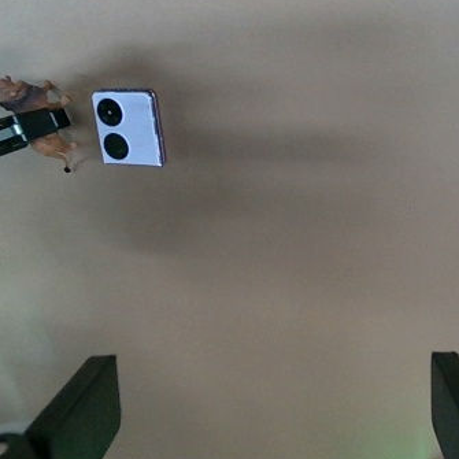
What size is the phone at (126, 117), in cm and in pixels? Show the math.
True span ~ 8.4 cm
Edges: (123, 89), (133, 164)
Apparent span = sqrt((133 - 123)**2 + (164 - 89)**2) = 76 px
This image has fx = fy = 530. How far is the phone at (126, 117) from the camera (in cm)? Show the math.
Depth = focal length * true span / apparent span = 530 * 8.4 / 76 = 58.6 cm
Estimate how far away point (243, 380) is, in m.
0.69
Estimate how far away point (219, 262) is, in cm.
63.2
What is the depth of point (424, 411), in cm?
63.4
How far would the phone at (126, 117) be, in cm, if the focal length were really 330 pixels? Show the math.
Depth = focal length * true span / apparent span = 330 * 8.4 / 76 = 36.5 cm
